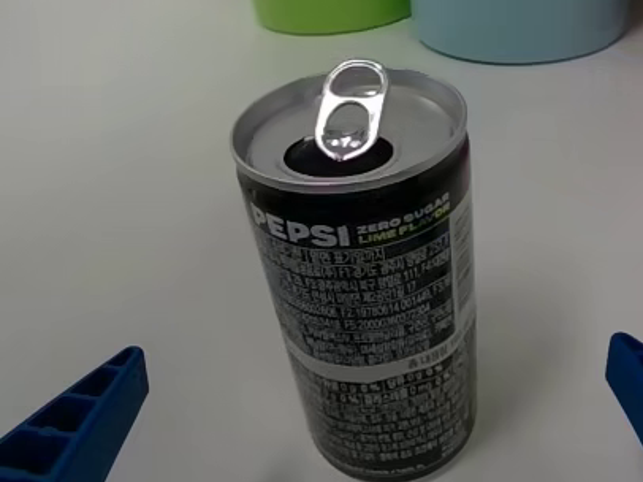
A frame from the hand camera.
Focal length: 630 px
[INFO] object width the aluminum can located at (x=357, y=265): 0.05 m
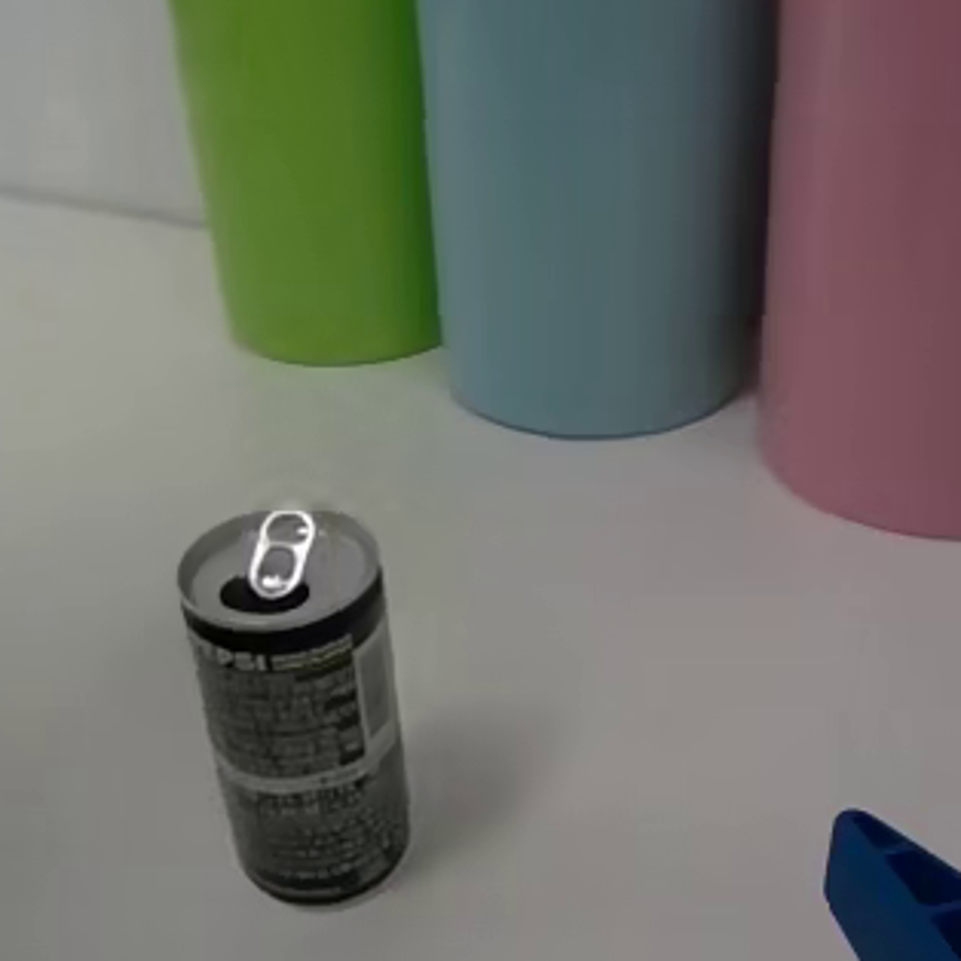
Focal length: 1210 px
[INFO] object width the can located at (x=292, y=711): 0.05 m
